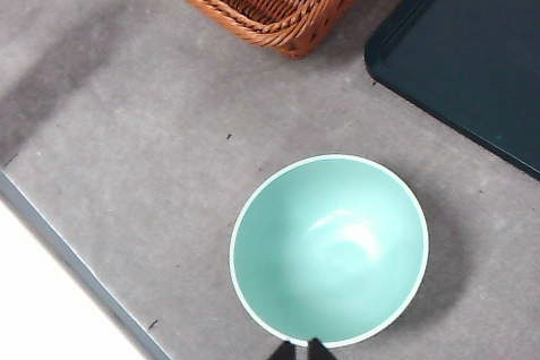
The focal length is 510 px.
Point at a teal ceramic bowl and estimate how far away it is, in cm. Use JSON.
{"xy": [328, 247], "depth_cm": 36.1}
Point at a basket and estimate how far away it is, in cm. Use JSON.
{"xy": [291, 20], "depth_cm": 35.5}
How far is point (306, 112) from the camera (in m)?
0.404
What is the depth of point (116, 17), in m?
0.497
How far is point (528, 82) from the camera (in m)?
0.359
